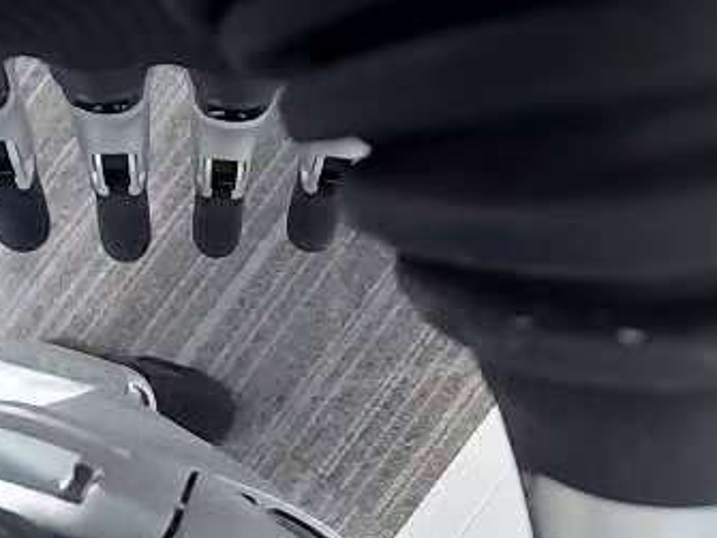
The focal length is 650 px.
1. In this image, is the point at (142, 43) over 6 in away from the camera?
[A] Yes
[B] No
B
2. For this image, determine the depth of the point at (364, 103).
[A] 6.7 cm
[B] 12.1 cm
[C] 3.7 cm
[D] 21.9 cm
A
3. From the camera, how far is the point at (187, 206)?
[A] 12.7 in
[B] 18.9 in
B
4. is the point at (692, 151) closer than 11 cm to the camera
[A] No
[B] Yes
B
